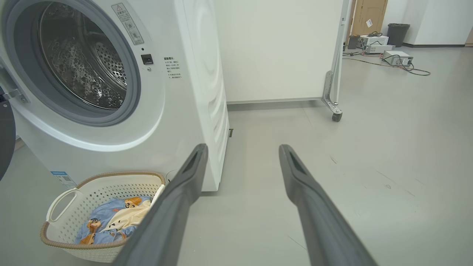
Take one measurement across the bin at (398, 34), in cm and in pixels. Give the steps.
Physical size: about 21.8 cm
Endpoints: (387, 34), (405, 35)
Size in the image = sqrt((405 - 387)^2 + (35 - 34)^2) = 18 px
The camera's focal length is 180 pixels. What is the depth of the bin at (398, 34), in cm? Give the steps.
Distance from the camera = focal length * physical size / size in the image = 180 * 21.8 / 18 = 218.0 cm
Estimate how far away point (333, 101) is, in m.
1.027
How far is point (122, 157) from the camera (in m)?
0.504
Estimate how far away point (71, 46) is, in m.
0.591
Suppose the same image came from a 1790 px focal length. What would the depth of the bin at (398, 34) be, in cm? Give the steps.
Distance from the camera = focal length * physical size / size in the image = 1790 * 21.8 / 18 = 2167.9 cm
